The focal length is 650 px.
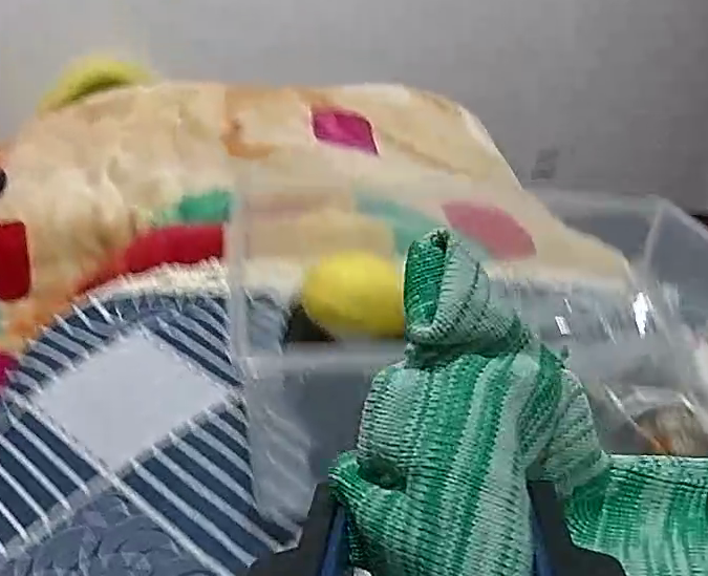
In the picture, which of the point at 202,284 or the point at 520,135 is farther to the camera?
the point at 520,135

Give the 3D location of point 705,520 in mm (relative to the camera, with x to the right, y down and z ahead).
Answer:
(73, 49, 115)

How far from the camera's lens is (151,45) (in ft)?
4.682

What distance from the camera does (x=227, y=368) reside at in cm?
29.8

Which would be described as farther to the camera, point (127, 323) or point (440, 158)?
point (440, 158)

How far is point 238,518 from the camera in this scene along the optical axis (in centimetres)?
22.0

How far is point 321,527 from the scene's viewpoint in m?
0.099

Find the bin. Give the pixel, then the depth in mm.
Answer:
(690, 260), 333 mm

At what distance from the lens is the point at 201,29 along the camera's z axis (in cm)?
144.6

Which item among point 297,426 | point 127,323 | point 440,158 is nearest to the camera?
point 297,426

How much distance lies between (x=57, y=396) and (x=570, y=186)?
1.974 meters

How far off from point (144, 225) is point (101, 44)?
3.261 feet

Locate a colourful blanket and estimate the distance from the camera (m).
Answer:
(229, 166), 0.717 m

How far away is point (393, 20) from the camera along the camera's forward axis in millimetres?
1575

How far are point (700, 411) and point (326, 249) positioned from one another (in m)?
0.282

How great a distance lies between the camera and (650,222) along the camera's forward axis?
1.194 feet

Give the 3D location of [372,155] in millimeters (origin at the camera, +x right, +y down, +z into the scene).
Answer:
(21, -164, 789)

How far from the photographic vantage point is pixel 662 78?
74.82 inches

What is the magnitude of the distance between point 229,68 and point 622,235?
1342mm

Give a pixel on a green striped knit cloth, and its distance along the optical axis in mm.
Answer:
(470, 460), 100 mm
